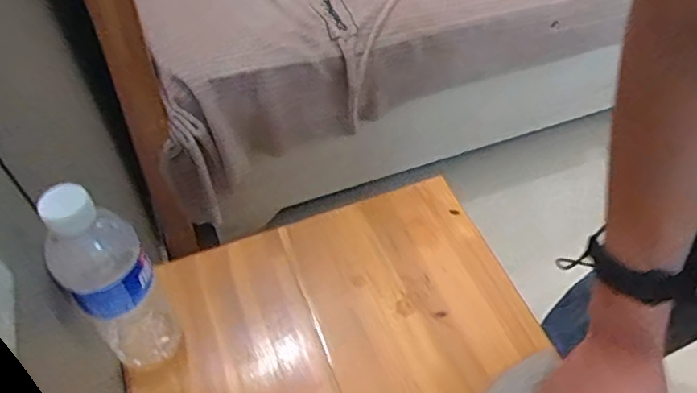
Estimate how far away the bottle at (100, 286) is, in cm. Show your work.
Endpoints: (58, 183), (149, 365)
Physical size ≈ 16.8 cm
Size in the image = √((149 - 58)² + (365 - 183)²) = 203 px
Focal length ≈ 550 px
Depth = focal length · physical size / size in the image = 550 · 16.8 / 203 = 45.5 cm
